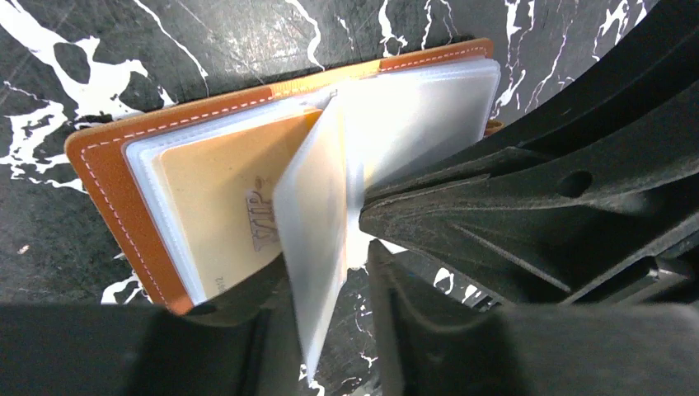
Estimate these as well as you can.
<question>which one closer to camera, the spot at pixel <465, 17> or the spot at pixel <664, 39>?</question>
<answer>The spot at pixel <664, 39> sits closer.</answer>
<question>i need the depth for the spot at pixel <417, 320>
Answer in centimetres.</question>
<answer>Depth: 6.1 cm.</answer>
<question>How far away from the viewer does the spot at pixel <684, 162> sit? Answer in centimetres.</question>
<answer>The spot at pixel <684, 162> sits about 6.9 cm away.</answer>
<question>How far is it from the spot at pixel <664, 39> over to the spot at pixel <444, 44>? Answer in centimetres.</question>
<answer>Close to 9.1 cm.</answer>
